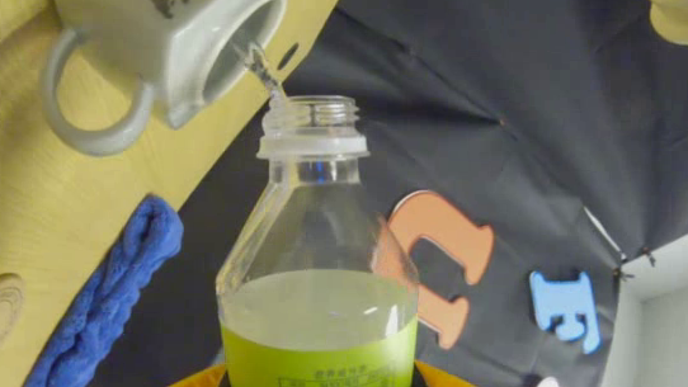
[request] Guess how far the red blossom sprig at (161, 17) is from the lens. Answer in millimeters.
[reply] Its depth is about 68 mm.
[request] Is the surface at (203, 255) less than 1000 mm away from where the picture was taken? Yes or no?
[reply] yes
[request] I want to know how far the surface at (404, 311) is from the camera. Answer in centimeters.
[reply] It's roughly 10.0 cm from the lens.
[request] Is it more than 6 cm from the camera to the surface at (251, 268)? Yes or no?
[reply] yes
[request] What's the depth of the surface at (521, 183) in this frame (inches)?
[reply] I'd say 44.9 in.
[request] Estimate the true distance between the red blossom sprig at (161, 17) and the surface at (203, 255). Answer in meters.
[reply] Approximately 0.596 m.
